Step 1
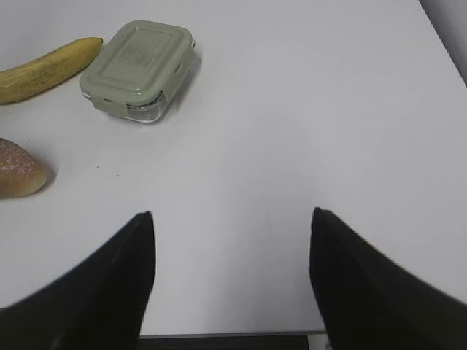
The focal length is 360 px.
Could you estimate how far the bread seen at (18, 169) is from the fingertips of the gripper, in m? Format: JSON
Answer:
{"result_m": 0.326}
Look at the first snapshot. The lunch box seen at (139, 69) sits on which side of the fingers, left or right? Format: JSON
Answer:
{"result": "left"}
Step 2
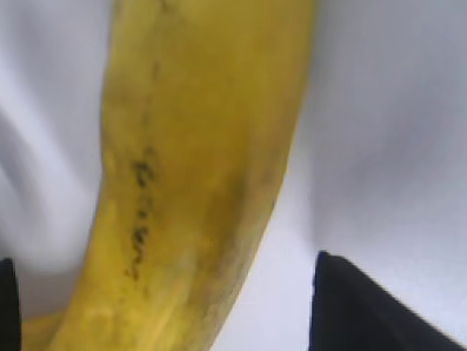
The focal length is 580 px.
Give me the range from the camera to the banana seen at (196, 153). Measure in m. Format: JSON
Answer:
{"result_m": 0.104}
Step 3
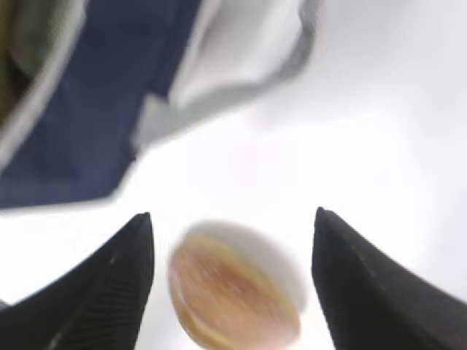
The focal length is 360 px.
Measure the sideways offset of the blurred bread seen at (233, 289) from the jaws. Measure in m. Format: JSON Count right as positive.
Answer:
{"right_m": 0.003}
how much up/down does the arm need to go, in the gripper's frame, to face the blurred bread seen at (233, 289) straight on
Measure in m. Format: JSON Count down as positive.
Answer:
{"down_m": 0.115}
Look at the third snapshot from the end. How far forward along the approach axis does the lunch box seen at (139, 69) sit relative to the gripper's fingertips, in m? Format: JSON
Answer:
{"result_m": 0.328}
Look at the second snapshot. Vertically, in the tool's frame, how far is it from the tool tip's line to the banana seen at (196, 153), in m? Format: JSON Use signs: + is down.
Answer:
{"down_m": -0.034}
